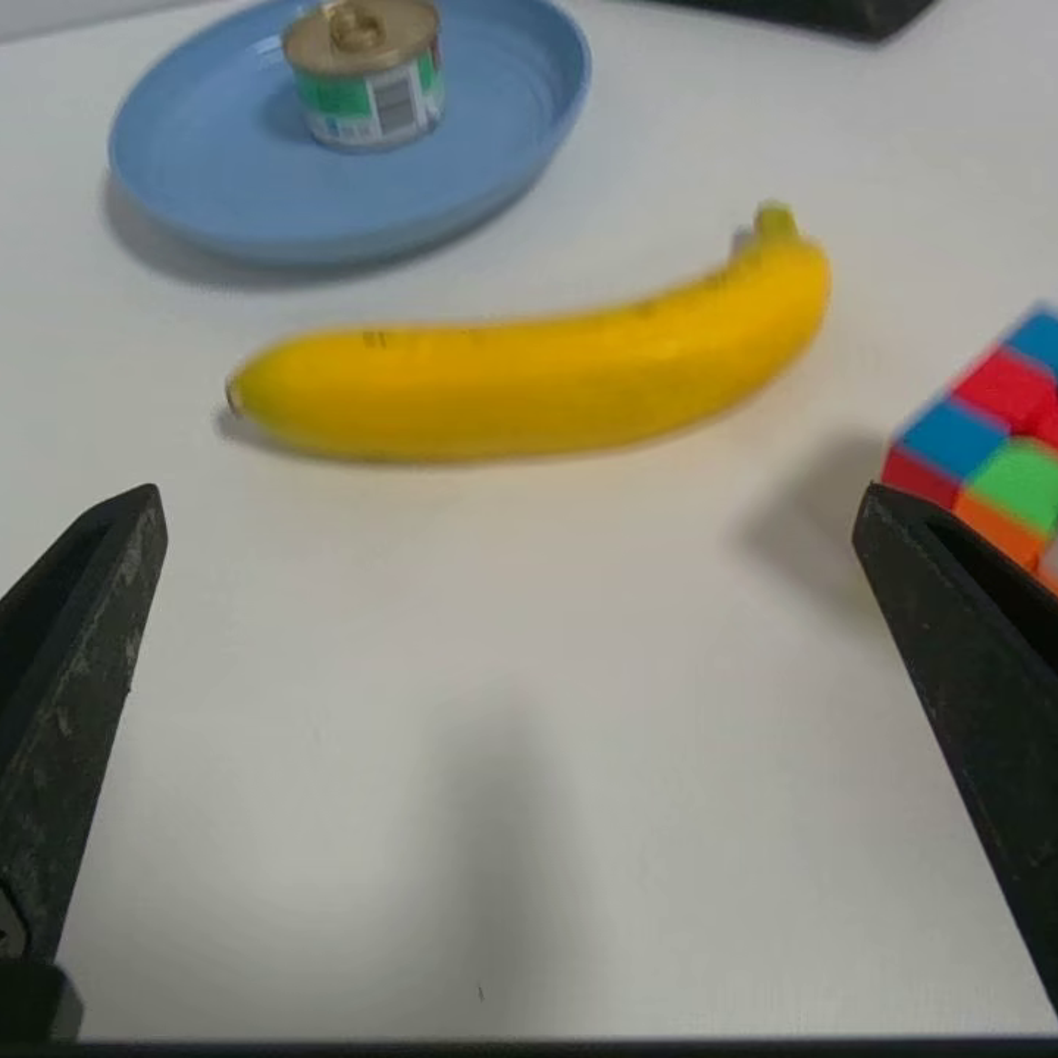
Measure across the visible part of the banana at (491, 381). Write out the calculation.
True size: about 17.0 cm
Opposite edges: (281, 441), (829, 287)
Size in the image = sqrt((829 - 281)^2 + (441 - 287)^2) = 569 px
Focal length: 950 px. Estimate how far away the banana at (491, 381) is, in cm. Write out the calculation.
Distance = focal length * true size / size in the image = 950 * 17.0 / 569 = 28.4 cm
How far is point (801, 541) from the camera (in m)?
0.259
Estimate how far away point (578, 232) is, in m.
0.354
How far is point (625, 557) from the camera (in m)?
0.265
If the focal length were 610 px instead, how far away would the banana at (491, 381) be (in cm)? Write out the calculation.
Distance = focal length * true size / size in the image = 610 * 17.0 / 569 = 18.2 cm
